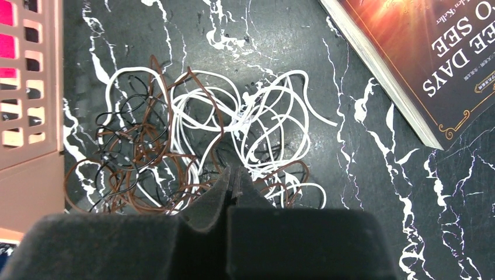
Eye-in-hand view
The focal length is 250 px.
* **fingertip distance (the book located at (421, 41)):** 0.180 meters
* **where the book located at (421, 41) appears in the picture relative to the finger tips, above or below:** above
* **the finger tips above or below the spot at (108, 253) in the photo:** above
